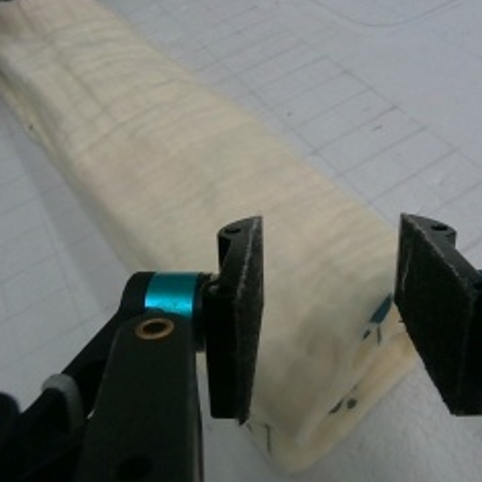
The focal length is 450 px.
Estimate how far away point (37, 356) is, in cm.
15.7
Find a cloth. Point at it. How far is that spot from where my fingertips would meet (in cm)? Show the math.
Where the fingertips would meet: at (320, 262), depth ≈ 11.2 cm
Cloth: at (176, 166), depth ≈ 18.4 cm
Forward = object depth - fingertip depth = 18.4 - 11.2 = 7.2 cm
Right of the fingertips ≈ -5.4 cm
Down from the fingertips ≈ -3.5 cm
Straight-line distance = √(forward² + right² + down²) = √(7.2² + (-5.4)² + (-3.5)²) = 9.7 cm
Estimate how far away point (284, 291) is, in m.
0.126
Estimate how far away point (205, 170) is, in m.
0.182
